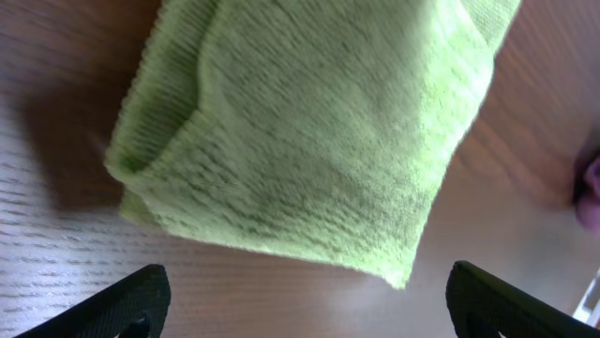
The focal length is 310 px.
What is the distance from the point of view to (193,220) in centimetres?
8.4

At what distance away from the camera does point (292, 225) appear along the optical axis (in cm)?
10.4

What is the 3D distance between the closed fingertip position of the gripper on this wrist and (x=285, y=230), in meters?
0.02

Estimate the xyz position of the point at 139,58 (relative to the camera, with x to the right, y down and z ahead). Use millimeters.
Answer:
(-52, -35, 95)

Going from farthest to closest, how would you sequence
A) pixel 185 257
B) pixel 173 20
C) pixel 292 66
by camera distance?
pixel 185 257 > pixel 292 66 > pixel 173 20

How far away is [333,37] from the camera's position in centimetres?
11.0

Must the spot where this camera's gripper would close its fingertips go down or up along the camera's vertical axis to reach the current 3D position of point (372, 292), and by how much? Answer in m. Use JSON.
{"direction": "down", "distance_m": 0.054}

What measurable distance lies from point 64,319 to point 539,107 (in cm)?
33.3

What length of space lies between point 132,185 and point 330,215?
6.9cm

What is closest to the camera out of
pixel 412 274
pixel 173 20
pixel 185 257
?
pixel 173 20

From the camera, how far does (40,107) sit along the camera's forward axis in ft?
0.28

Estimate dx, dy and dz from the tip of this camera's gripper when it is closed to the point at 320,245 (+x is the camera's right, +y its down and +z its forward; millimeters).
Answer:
(8, -5, 20)

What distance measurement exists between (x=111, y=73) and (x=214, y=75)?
0.03m

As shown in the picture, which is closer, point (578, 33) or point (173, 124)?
point (173, 124)

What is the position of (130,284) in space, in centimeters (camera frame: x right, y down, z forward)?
(-4.5, 3.0, 7.9)

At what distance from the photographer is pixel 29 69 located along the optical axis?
83 millimetres

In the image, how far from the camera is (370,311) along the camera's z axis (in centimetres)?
22.5

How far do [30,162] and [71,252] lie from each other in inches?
1.32

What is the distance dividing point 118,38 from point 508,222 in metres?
0.36

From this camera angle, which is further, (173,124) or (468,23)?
(468,23)

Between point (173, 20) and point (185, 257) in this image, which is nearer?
point (173, 20)

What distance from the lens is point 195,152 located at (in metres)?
0.08

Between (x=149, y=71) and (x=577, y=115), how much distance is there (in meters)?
0.41

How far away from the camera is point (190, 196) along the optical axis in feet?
0.26

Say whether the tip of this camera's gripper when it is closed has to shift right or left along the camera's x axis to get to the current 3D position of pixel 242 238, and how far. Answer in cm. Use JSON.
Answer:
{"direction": "left", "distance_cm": 1.8}

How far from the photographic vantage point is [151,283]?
8.7 centimetres

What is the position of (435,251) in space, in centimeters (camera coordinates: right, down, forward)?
(10.8, 6.6, 24.7)
